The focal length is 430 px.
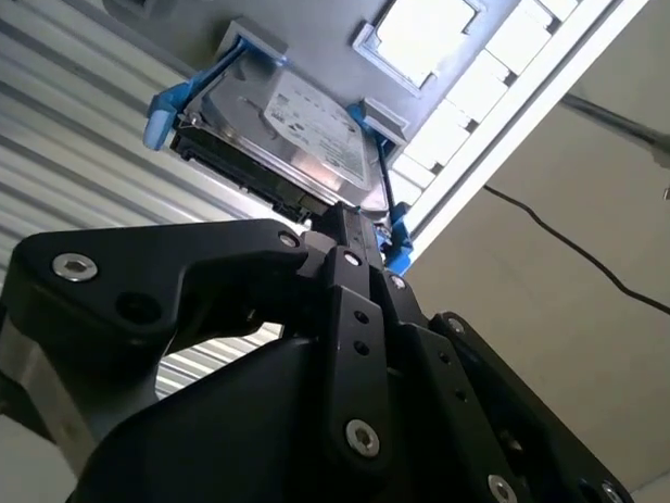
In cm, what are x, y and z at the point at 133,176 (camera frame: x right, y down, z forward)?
(-15.9, -5.9, 33.5)

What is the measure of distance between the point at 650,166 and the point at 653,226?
0.709 feet

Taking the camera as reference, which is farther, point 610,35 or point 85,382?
point 610,35

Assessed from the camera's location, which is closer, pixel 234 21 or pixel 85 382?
pixel 85 382

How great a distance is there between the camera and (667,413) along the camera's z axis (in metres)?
1.808

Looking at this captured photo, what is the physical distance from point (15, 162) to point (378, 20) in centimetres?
29.2

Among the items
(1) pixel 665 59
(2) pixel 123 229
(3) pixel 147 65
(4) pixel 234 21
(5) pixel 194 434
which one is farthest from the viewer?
(1) pixel 665 59

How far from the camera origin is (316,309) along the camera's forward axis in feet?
0.359

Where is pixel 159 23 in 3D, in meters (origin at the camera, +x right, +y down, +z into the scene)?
(-0.114, -0.148, 0.275)

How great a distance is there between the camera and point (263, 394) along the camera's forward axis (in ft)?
0.246

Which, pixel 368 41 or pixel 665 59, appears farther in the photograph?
pixel 665 59

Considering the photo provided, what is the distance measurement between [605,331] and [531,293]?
0.371m

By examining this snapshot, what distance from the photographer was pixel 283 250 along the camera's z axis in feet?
0.357

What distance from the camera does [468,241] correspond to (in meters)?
1.312

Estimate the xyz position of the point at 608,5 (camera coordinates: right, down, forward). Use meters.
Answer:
(0.177, -0.159, 0.274)

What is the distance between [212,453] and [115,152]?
1.050ft

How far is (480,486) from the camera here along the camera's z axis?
0.216ft

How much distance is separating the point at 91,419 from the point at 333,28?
0.883 feet

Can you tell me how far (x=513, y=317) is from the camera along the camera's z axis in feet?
4.914

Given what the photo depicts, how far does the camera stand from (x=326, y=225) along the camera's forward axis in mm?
161

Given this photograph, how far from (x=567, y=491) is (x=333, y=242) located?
0.293 feet

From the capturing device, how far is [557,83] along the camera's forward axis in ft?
0.972

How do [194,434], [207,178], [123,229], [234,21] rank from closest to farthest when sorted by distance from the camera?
[194,434], [123,229], [234,21], [207,178]
